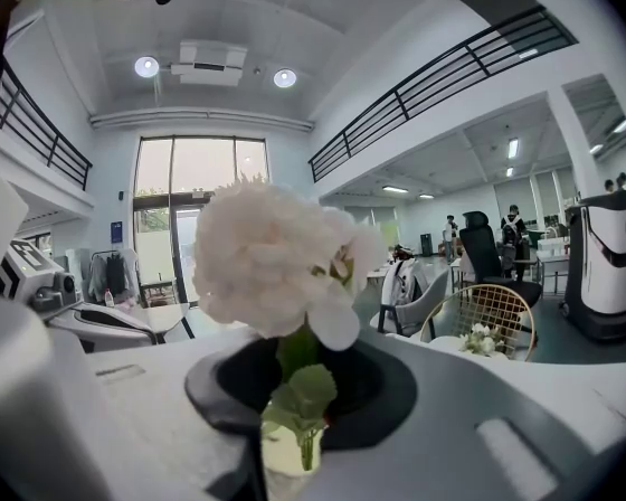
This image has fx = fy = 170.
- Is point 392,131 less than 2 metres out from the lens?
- No.
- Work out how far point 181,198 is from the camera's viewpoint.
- About 3.28 metres.
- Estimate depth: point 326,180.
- About 4.17 metres.
